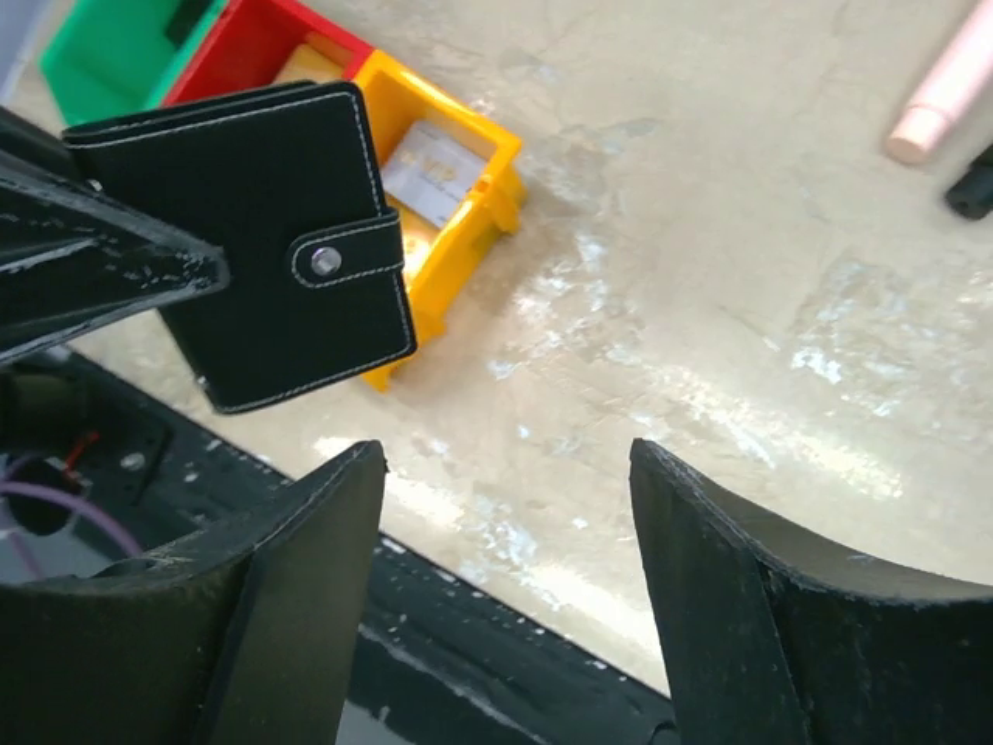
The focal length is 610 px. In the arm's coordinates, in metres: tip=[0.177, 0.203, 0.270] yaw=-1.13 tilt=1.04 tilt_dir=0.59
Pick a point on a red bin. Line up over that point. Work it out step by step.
Red bin: at (249, 39)
Where the gripper would land: (603, 466)
Offset right in the picture ≈ -0.234 m
Offset up in the picture ≈ 0.297 m
Picture right, in the arm's axes = (cos(yaw), sin(yaw)) = (cos(-1.13), sin(-1.13)) = (0.427, -0.904)
Picture up, in the arm's axes = (-sin(yaw), cos(yaw)) = (0.904, 0.427)
Move = offset right * picture right + offset up * picture up = -0.234 * (0.427, -0.904) + 0.297 * (0.904, 0.427) = (0.169, 0.338) m
Target = tip + move = (0.177, 0.203) + (0.169, 0.338) = (0.346, 0.541) m
Length of the move = sqrt(0.169^2 + 0.338^2) = 0.378 m
Lined up before moving (within 0.02 m)? 0.378 >= 0.02, so no
